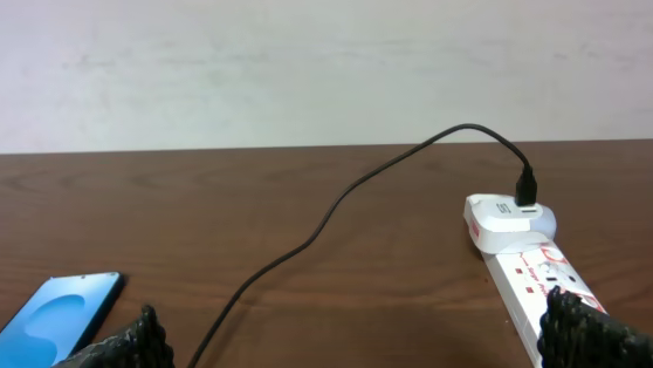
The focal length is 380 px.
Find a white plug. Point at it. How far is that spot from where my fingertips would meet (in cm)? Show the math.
Where the fingertips would meet: at (343, 344), depth: about 9.5 cm
White plug: at (509, 229), depth: about 32.1 cm
Ahead = object depth - fingertip depth = 32.1 - 9.5 = 22.6 cm
Right of the fingertips: about 14.1 cm
Down from the fingertips: about -1.4 cm
Straight-line distance = sqrt(ahead^2 + right^2 + down^2) = sqrt(22.6^2 + 14.1^2 + (-1.4)^2) = 26.7 cm
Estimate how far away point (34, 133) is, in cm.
62.9
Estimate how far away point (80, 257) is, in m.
0.397
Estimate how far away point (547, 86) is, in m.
0.569
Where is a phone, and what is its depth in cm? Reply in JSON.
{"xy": [52, 328], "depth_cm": 30.5}
